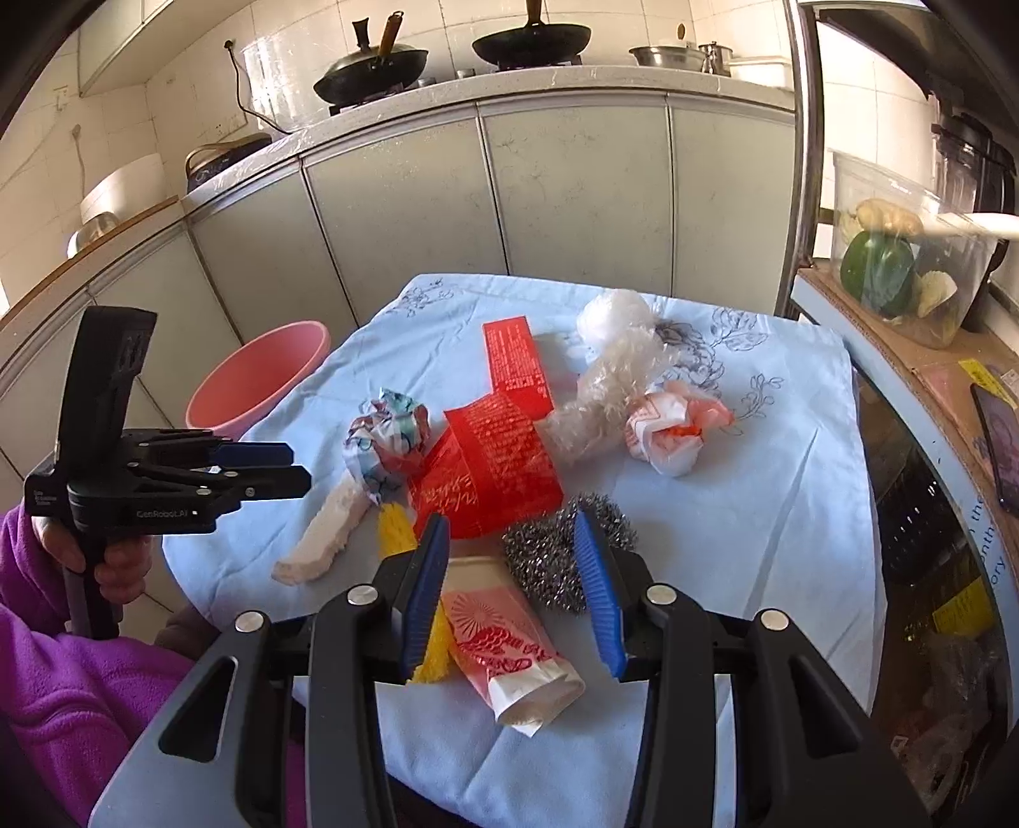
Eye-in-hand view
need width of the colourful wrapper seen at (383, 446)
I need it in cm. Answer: around 6.6 centimeters
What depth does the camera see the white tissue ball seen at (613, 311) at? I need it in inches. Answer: around 11.8 inches
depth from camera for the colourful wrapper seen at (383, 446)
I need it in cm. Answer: around 23.8 centimeters
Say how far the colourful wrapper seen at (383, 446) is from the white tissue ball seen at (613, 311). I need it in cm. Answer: around 20.3 centimeters
